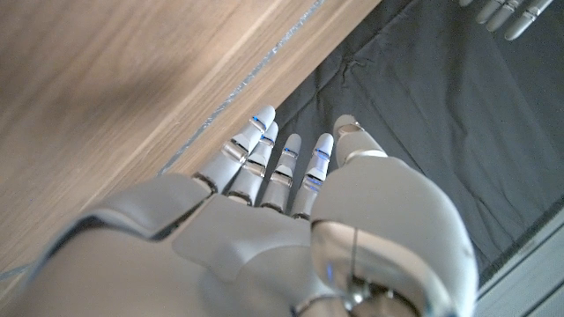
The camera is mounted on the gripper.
Input: How far away does the surface at (381, 40) sit from the point where this was shot?
Output: 0.580 metres
Input: Quick one: depth of the surface at (131, 44)?
Output: 0.145 metres
Input: How much farther from the viewer is the surface at (59, 180) than the surface at (57, 106)?
Output: 0.050 metres
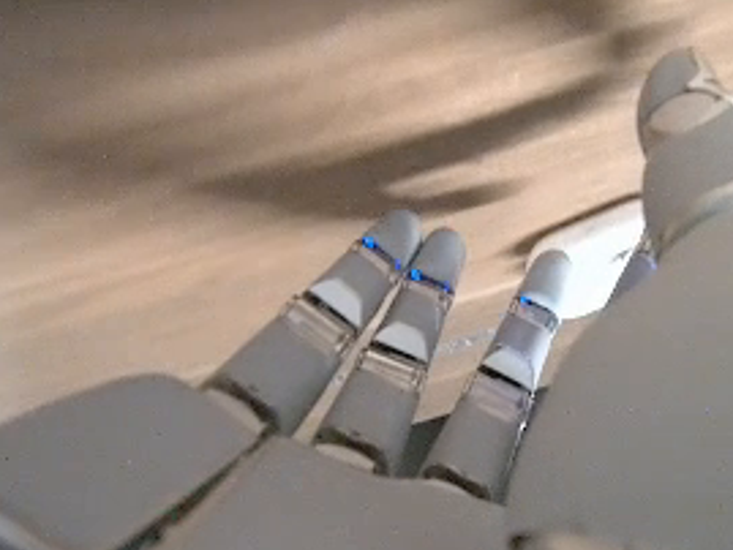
Input: How far away does the surface at (374, 186) sit from the point where this was shot?
Output: 0.174 metres
Input: Quick one: depth of the surface at (183, 72)?
Output: 0.133 metres
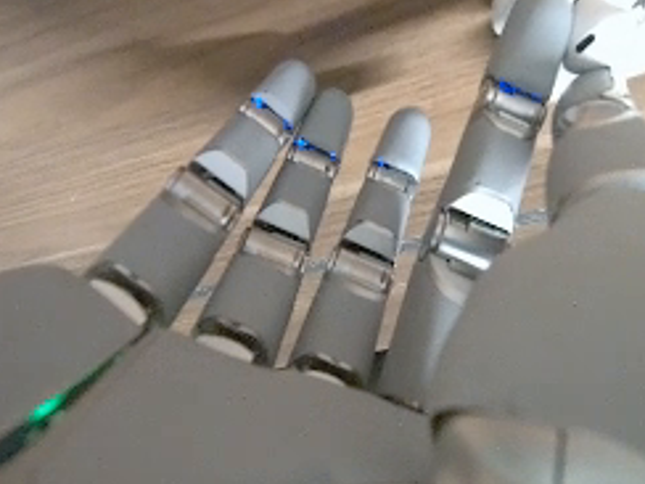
Input: How far away does the surface at (101, 78) sit from the point where this was shot?
Output: 0.198 metres
Input: Quick one: depth of the surface at (413, 59)?
Output: 0.196 metres
